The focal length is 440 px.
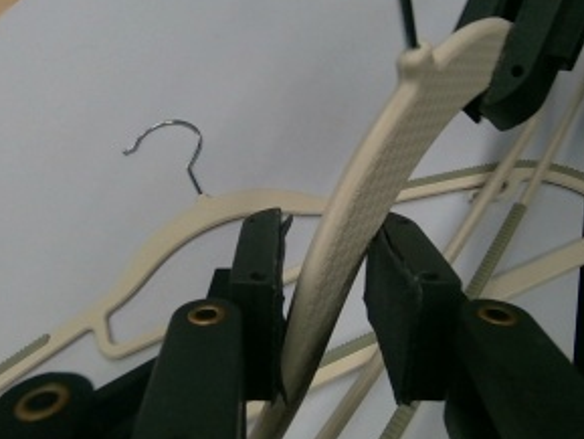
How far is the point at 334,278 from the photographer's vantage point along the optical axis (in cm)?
8.5

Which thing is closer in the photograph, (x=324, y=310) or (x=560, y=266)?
(x=324, y=310)

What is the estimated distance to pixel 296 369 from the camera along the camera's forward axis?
0.282ft

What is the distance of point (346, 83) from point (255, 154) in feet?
0.286

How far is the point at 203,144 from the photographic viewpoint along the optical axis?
29.2 centimetres

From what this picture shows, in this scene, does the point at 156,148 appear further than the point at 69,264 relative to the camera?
Yes

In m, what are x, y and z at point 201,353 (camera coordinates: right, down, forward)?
(-0.013, 0.019, 0.063)

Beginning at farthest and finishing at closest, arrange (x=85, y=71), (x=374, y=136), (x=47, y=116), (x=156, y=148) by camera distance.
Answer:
(x=85, y=71) > (x=47, y=116) > (x=156, y=148) > (x=374, y=136)

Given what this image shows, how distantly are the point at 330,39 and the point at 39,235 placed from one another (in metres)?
0.250

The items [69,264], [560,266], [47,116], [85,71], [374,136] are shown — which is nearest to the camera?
[374,136]

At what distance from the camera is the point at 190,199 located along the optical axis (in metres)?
0.268

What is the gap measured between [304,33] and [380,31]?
6.0 cm

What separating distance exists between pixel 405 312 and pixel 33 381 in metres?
0.060

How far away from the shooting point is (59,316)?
23.2 cm

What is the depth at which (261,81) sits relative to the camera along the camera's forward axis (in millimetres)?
321

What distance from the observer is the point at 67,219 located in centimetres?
26.7

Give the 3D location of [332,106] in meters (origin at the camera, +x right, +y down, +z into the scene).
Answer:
(0.027, -0.077, 0.301)

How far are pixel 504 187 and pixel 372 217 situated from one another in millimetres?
196

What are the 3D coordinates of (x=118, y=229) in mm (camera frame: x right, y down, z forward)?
(-105, 6, 260)

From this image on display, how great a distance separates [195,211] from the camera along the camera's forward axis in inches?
10.26

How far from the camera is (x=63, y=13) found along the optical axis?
394 millimetres

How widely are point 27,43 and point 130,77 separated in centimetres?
12.0
